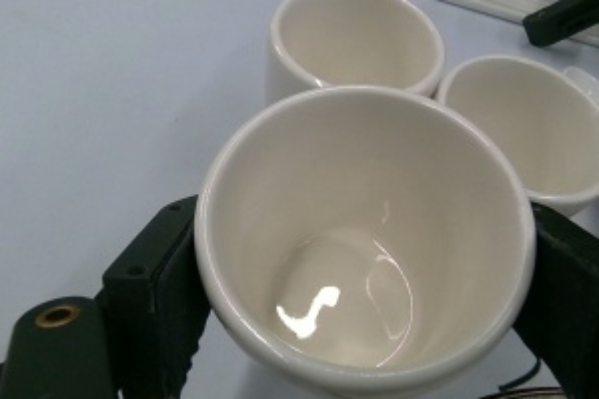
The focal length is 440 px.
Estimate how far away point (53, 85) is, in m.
0.209
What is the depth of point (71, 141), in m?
0.194
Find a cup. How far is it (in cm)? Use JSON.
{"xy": [353, 37], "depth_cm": 17.9}
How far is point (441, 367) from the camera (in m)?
0.068
